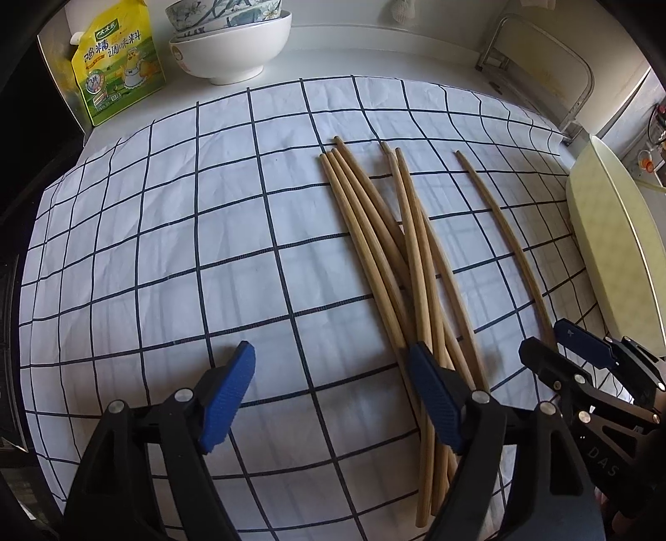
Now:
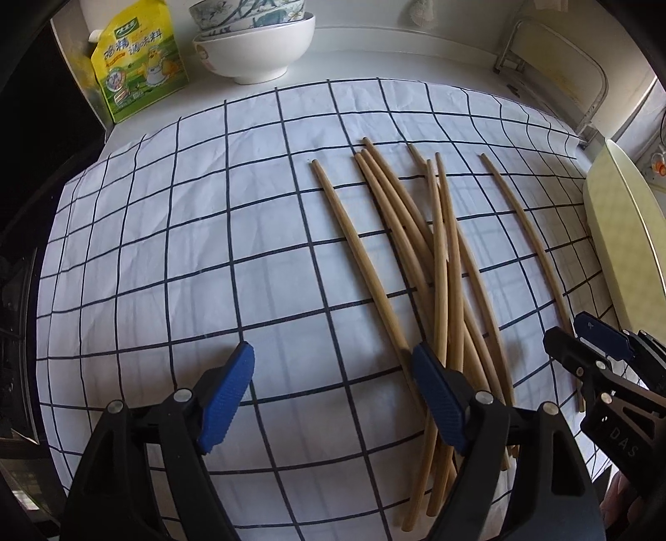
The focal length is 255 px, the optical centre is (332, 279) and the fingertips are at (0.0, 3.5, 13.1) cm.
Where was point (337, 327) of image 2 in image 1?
[302, 333]
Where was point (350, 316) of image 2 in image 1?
[315, 321]
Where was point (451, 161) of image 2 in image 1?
[425, 158]
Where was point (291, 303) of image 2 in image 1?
[256, 309]
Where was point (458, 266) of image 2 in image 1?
[431, 267]
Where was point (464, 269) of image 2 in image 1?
[436, 270]
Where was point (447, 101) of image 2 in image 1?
[424, 98]
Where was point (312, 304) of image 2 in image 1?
[277, 310]
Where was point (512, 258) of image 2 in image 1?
[489, 257]
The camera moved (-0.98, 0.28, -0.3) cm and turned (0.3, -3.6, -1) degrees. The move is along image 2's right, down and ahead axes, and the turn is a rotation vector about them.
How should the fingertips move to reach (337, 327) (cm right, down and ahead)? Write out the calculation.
Same point in image 1: (302, 333)
Lens distortion: small
Without the rotation = (302, 333) rotated by (-0.3, 3.6, 1) degrees = (317, 334)
Shift in x = 317 - 337 = -20 px
Pixels from centre = 317 - 332 = -15 px
Depth = (focal length * move right - pixels from centre * move ahead) / shift = (255 * (-0.98) - (-15) * (-0.3)) / (-20) = (-249.9 - 4.5) / (-20) = -254.4 / (-20) = 12.7 cm
Right of the camera = (x - centre x) * depth / focal length = (337 - 332) * 12.7 / 255 = 0.2 cm
Down from the camera = (y - centre y) * depth / focal length = (327 - 279) * 12.7 / 255 = 2.4 cm
From the fingertips = (right, down, depth) - fingertips = (0.2, 2.4, 12.7) - (0.0, 3.5, 13.1) = (0.2, -1.1, -0.4) cm
Would the fingertips close on that exact spot? maybe
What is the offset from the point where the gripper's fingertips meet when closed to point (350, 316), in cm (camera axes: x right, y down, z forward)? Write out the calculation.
Same point in image 1: (315, 321)
Lens distortion: small
Without the rotation = (315, 321) rotated by (-0.3, 3.6, 1) degrees = (330, 322)
Shift in x = 330 - 350 = -20 px
Pixels from centre = 330 - 332 = -2 px
Depth = (focal length * move right - pixels from centre * move ahead) / shift = (255 * (-0.98) - (-2) * (-0.3)) / (-20) = (-249.9 - 0.6) / (-20) = -250.5 / (-20) = 12.5 cm
Right of the camera = (x - centre x) * depth / focal length = (350 - 332) * 12.5 / 255 = 0.9 cm
Down from the camera = (y - centre y) * depth / focal length = (316 - 279) * 12.5 / 255 = 1.8 cm
From the fingertips = (right, down, depth) - fingertips = (0.9, 1.8, 12.5) - (0.0, 3.5, 13.1) = (0.9, -1.7, -0.6) cm
Would the fingertips close on that exact spot? maybe
